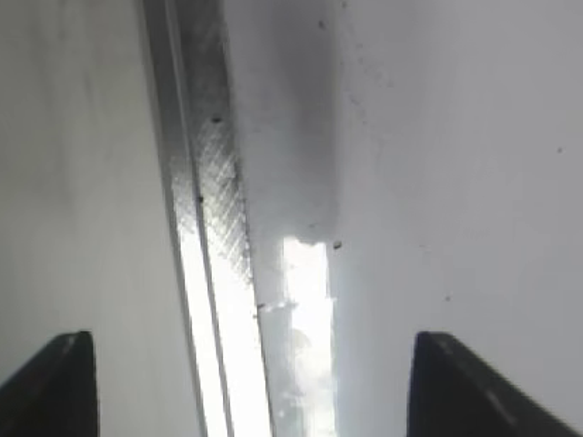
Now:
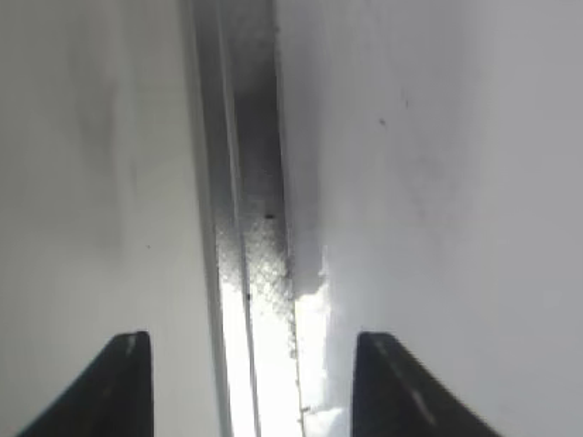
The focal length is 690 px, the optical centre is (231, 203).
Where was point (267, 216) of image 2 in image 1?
[214, 119]
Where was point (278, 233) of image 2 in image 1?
[226, 136]
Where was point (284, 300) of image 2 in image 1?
[236, 203]
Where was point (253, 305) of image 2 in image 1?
[207, 208]
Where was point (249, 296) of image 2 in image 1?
[202, 200]
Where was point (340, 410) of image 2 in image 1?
[294, 307]
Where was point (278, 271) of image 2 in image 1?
[229, 175]
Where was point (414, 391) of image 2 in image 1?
on the gripper
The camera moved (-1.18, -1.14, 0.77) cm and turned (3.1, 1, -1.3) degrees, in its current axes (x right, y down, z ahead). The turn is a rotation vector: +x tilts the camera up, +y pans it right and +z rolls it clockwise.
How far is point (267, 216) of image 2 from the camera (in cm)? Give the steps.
Match in image 1: (214, 119)
Lens distortion: small
With the camera's turn undone = (214, 119) rotated by (-3.1, -1, 1.3) degrees = (204, 156)
Parallax in x = 204 − 267 = -63 px
Pixels from centre = 204 − 231 = -27 px
Depth = (focal length × move right − pixels from centre × move ahead) / parallax = (690 × (-1.18) − (-27) × 0.77) / (-63) = (-814.2 − (-20.79)) / (-63) = -793.41 / (-63) = 12.6 cm
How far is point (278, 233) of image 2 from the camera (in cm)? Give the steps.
Match in image 1: (226, 136)
Lens distortion: small
With the camera's turn undone = (226, 136) rotated by (-3.1, -1, 1.3) degrees = (215, 173)
Parallax in x = 215 − 278 = -63 px
Pixels from centre = 215 − 231 = -16 px
Depth = (focal length × move right − pixels from centre × move ahead) / parallax = (690 × (-1.18) − (-16) × 0.77) / (-63) = (-814.2 − (-12.32)) / (-63) = -801.88 / (-63) = 12.7 cm
